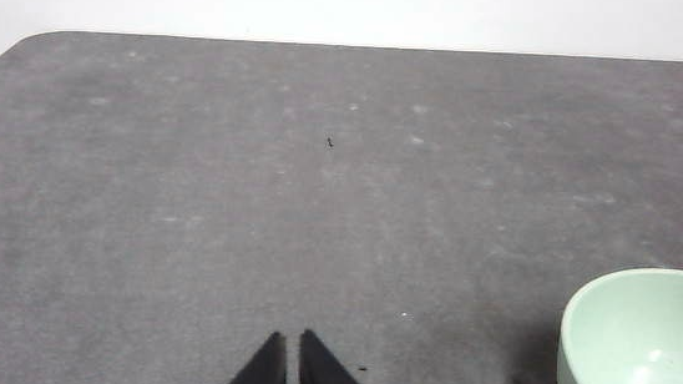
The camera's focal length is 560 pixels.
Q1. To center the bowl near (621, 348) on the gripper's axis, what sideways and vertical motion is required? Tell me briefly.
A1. Go 148 mm to the right and 77 mm down.

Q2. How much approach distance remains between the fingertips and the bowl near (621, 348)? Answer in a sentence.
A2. To be level with the bowl, the gripper must still advance 115 mm.

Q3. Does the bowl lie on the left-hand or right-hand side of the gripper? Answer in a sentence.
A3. To center on the bowl, the arm must translate right.

